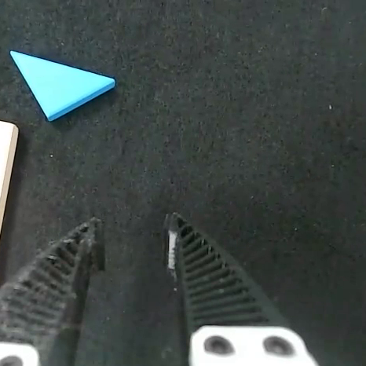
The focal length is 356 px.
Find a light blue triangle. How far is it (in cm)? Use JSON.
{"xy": [61, 85], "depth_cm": 15.7}
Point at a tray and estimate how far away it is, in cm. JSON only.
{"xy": [3, 197], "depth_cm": 15.6}
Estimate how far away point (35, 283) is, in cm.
9.8
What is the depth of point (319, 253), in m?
0.164
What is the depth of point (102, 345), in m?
0.153
